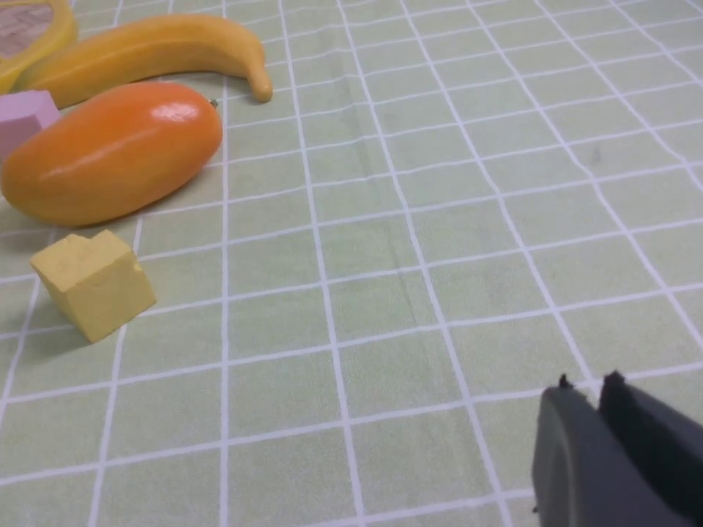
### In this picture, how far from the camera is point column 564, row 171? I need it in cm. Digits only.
35.6

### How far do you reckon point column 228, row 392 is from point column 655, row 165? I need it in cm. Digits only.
24.5

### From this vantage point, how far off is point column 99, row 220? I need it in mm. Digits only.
358

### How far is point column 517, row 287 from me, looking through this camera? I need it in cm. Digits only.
30.0

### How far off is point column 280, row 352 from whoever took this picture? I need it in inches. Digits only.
11.3

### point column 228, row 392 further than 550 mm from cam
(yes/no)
No

